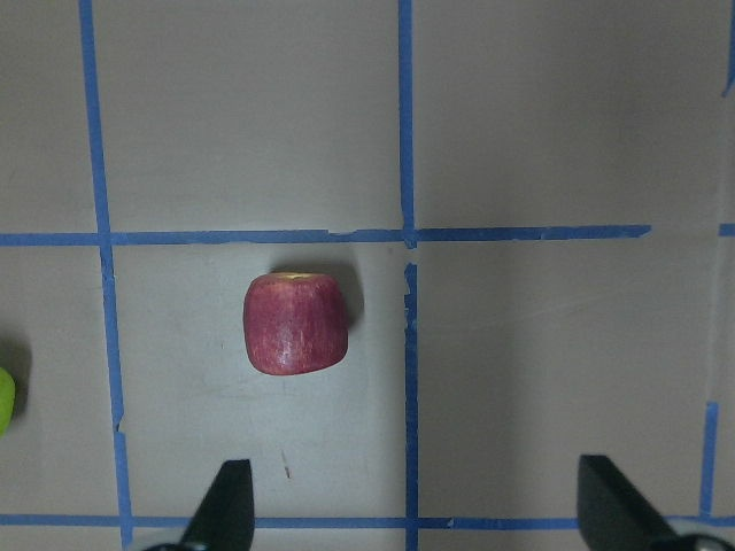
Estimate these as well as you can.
gripper opening for the red apple near (294,316) (cm) = 7
